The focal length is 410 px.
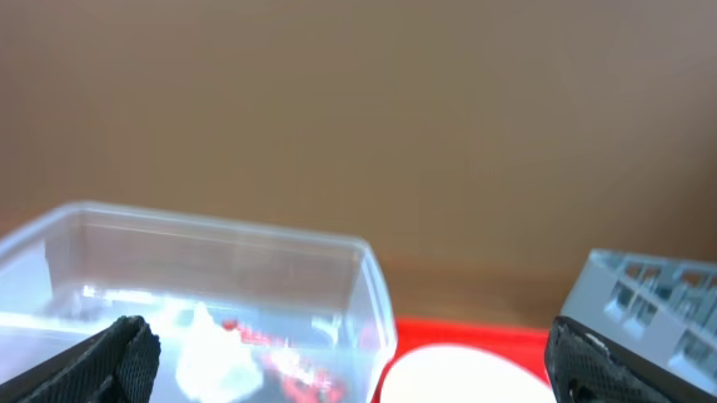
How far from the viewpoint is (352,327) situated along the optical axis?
0.44 meters

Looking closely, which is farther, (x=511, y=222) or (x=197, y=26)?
(x=511, y=222)

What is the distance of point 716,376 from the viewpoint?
39.9cm

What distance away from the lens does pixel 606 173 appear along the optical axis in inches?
26.77

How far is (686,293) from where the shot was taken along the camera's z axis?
23.92 inches

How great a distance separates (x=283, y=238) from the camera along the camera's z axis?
0.44m

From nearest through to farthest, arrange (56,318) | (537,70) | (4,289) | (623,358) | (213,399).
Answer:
(623,358), (213,399), (4,289), (56,318), (537,70)

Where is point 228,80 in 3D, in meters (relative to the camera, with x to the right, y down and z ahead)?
(-0.180, -0.167, 0.555)

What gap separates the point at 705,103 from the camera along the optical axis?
657mm

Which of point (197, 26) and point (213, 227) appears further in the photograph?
point (197, 26)

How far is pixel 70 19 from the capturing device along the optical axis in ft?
1.66

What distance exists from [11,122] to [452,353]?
642 millimetres

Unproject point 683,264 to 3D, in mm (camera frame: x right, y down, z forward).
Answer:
(480, 93, 600)

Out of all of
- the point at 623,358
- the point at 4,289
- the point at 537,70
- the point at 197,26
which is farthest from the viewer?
the point at 537,70

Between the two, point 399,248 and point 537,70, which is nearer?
point 537,70

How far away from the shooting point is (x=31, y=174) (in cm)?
56.8

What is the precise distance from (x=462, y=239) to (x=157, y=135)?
50.3cm

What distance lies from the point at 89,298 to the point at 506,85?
60.4 cm

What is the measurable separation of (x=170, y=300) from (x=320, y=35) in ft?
1.26

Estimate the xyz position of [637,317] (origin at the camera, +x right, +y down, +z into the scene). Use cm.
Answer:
(33.4, 13.9, 48.8)

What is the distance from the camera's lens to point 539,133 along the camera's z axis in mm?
640

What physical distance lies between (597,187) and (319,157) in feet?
1.55

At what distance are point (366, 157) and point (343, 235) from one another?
0.14 meters
